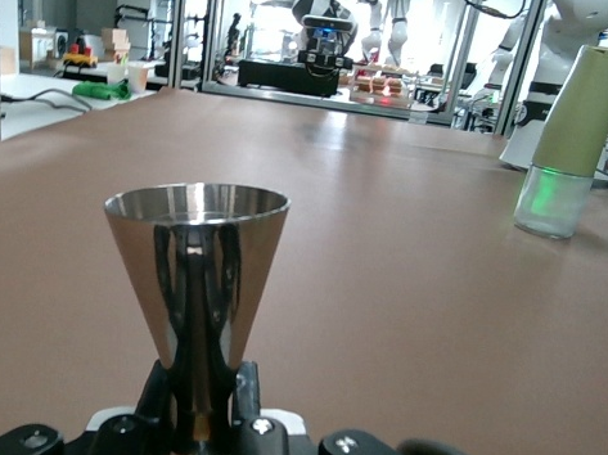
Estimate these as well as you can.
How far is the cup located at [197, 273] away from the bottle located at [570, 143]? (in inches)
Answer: 25.7
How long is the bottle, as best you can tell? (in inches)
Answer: 9.2
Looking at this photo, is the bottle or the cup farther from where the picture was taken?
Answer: bottle
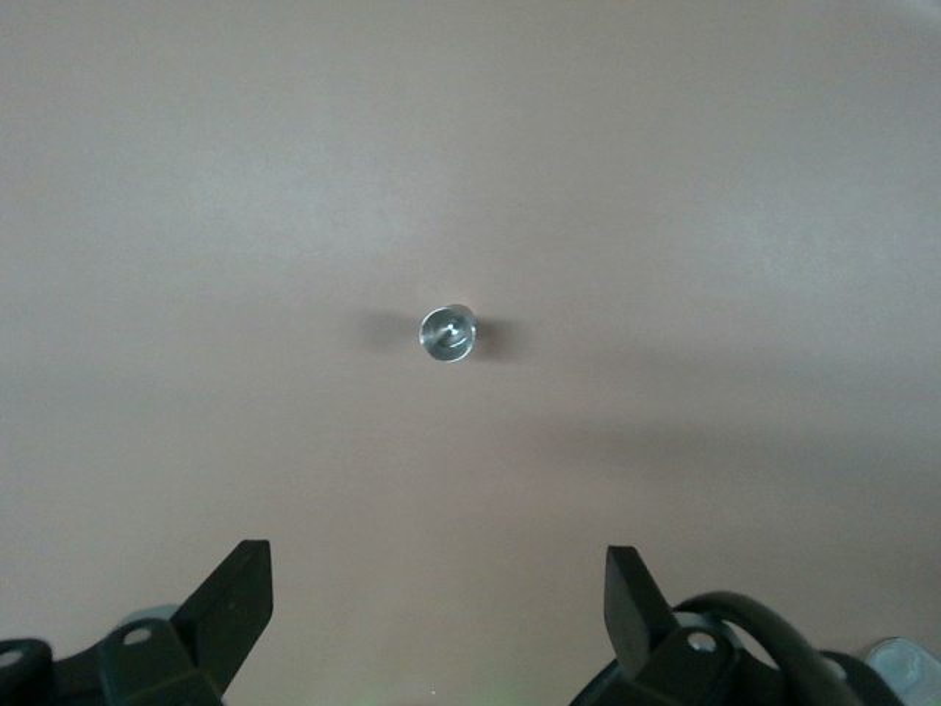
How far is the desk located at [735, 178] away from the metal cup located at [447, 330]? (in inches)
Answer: 13.5
